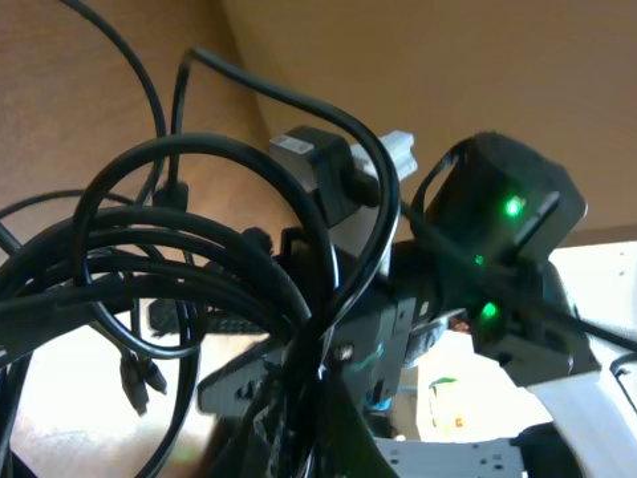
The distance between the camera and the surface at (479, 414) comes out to 3069 mm.
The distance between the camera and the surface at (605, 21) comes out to 690 mm.
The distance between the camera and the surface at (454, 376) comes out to 3042 mm.
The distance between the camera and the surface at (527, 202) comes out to 222 mm.
